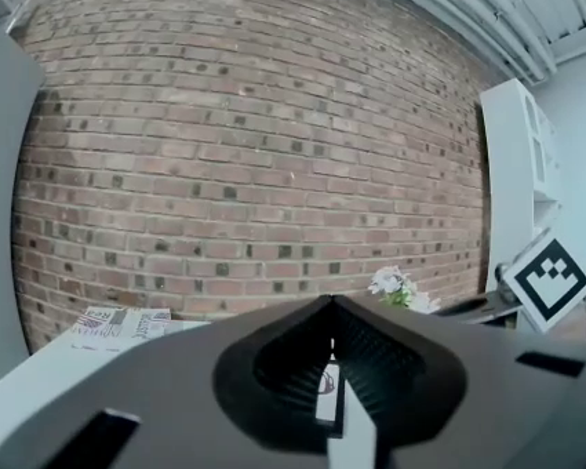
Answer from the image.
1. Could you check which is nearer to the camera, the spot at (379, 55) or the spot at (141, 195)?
the spot at (141, 195)
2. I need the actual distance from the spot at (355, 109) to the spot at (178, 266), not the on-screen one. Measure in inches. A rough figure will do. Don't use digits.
thirty-three inches
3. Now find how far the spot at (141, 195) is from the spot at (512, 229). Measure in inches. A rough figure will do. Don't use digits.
sixty-three inches
